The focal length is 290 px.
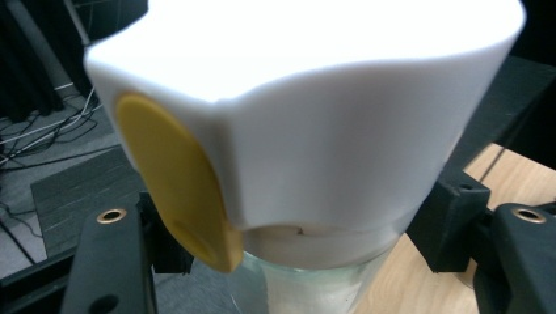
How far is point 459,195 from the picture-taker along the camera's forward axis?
0.075 meters

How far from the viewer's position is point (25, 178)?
4.740 ft

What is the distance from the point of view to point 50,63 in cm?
186.1

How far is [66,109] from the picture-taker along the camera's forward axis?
1.901m

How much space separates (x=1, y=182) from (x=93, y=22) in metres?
1.146

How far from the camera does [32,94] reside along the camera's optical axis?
177.9 cm

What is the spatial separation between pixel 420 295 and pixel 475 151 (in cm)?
20.4

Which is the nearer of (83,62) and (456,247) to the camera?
(456,247)

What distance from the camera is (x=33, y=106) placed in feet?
6.035

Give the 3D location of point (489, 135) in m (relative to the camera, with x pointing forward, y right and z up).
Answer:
(0.260, 0.195, 0.020)

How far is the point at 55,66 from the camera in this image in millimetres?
1888

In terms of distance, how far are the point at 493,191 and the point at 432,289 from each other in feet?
0.768

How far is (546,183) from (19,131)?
2.397m

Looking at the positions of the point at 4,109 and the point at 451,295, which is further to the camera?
the point at 4,109

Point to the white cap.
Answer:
(308, 98)

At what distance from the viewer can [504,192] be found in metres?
0.471

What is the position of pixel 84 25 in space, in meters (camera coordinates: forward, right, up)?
(1.865, -1.278, 0.875)
